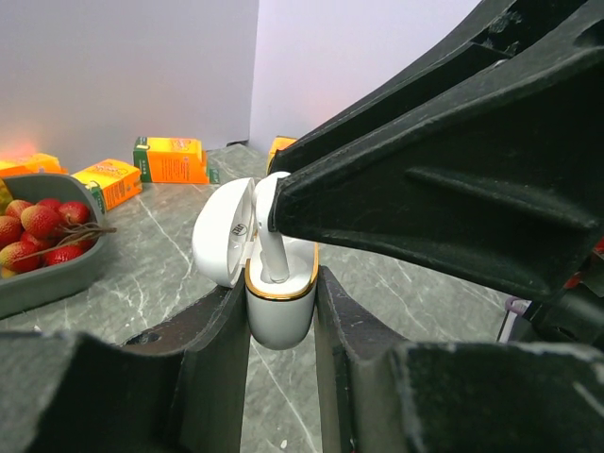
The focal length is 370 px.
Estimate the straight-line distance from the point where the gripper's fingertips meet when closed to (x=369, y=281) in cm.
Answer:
43.2

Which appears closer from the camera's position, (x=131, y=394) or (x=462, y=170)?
(x=131, y=394)

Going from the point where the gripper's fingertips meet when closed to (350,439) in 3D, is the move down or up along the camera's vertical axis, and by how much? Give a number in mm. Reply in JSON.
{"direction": "down", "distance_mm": 17}

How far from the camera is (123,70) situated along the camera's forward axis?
0.68 metres

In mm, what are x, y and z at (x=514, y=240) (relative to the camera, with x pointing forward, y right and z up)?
(98, 57, -3)

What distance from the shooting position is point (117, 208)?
63.5 cm

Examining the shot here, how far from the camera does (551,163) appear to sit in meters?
0.08

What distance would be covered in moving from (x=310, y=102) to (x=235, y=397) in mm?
814

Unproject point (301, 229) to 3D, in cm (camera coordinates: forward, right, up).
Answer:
(9.7, 0.0, 0.0)

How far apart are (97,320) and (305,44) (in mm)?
671

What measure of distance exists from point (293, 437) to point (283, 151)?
32.8cm

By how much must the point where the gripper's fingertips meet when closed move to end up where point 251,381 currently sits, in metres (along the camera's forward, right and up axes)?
(0.244, -0.047, -0.146)

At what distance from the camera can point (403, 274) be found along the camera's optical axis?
0.59 metres

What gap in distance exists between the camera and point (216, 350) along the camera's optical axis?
78 millimetres

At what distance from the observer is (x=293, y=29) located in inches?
31.44

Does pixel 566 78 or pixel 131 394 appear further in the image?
pixel 566 78

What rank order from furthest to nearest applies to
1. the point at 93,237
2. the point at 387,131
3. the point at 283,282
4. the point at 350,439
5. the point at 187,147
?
1. the point at 187,147
2. the point at 93,237
3. the point at 283,282
4. the point at 387,131
5. the point at 350,439

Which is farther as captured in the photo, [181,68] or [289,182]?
[181,68]

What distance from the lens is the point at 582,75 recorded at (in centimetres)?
7.4

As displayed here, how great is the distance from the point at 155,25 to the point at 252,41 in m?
0.24

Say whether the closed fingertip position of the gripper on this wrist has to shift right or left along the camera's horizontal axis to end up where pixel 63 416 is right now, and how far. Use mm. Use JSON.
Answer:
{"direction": "left", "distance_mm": 16}

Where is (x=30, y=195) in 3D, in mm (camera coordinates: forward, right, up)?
(559, -413, 51)

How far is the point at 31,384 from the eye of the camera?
32 millimetres

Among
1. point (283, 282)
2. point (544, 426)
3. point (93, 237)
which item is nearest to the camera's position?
point (544, 426)

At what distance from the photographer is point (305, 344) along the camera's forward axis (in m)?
0.44

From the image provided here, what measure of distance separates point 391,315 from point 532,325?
167 mm

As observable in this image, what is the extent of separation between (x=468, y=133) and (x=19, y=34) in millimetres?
703
